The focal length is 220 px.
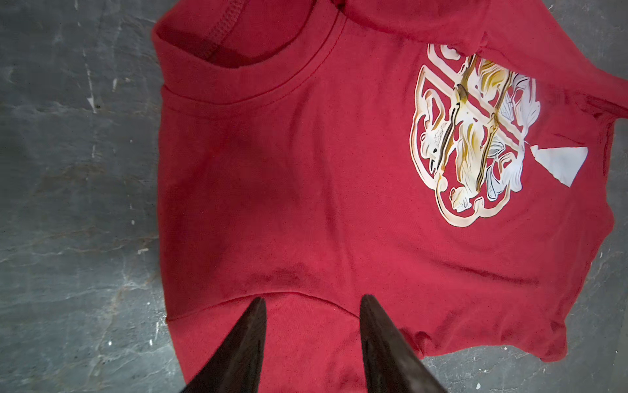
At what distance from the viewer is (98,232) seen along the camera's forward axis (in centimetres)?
10.3

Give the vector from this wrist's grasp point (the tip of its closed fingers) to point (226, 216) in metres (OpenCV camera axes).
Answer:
(-0.048, -0.036, 0.029)

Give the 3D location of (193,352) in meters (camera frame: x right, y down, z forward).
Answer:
(-0.065, 0.083, 0.118)

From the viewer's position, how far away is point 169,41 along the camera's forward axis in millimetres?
106

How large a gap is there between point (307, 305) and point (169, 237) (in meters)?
0.092

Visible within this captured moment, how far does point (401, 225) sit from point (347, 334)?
0.088 meters

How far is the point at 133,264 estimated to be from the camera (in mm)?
110

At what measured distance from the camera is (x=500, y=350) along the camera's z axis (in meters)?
0.257

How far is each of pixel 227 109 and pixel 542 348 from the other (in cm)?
43.6

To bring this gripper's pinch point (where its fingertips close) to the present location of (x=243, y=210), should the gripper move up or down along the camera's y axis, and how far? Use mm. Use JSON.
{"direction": "up", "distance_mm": 39}

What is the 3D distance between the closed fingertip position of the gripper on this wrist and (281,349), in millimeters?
72

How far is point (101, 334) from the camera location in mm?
107

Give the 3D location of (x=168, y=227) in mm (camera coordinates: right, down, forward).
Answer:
(-74, 19, 113)

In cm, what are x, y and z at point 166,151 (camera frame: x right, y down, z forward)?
(-7.4, -1.7, 11.1)

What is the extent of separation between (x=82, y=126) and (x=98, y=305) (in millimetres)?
79

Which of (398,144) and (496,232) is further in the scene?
(496,232)

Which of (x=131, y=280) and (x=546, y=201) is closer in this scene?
(x=131, y=280)

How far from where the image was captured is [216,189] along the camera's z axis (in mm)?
121

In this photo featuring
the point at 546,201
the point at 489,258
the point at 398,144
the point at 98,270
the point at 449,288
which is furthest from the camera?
the point at 546,201

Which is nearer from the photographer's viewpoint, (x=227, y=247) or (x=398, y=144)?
(x=227, y=247)

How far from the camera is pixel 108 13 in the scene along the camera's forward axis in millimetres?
99

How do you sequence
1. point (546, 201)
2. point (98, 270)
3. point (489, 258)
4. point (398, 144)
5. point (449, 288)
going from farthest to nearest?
point (546, 201), point (489, 258), point (449, 288), point (398, 144), point (98, 270)

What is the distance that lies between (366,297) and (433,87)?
0.166 metres

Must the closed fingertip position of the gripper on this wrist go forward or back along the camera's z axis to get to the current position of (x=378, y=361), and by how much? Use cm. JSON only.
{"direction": "back", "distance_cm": 2.4}

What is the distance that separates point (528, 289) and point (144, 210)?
0.387 metres

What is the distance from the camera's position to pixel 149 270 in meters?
0.112

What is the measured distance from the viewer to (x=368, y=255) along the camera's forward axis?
166mm
